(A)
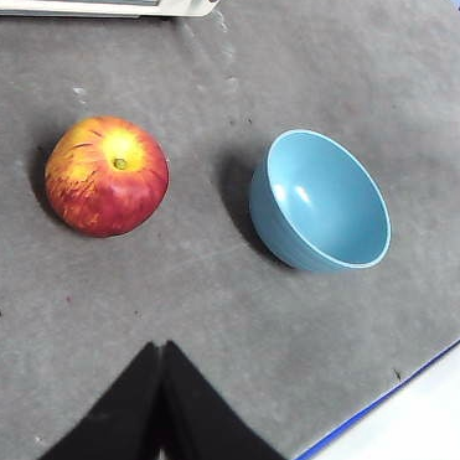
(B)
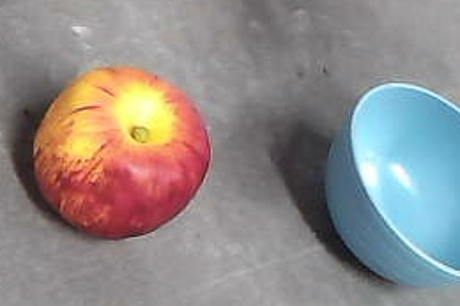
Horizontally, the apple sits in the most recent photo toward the left.
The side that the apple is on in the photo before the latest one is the left.
